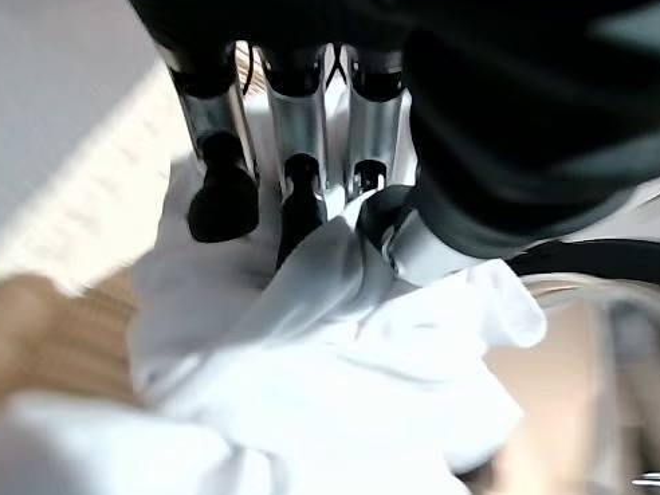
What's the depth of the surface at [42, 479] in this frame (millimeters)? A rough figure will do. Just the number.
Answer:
101
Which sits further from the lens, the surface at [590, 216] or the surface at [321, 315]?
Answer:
surface at [321, 315]
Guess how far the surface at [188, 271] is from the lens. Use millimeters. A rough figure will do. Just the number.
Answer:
131
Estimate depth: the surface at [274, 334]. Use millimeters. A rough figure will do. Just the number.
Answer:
114
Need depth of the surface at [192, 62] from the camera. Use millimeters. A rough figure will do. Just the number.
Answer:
98
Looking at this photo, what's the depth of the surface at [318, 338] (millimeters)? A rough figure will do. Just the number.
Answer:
135
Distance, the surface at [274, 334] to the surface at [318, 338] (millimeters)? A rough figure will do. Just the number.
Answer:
24
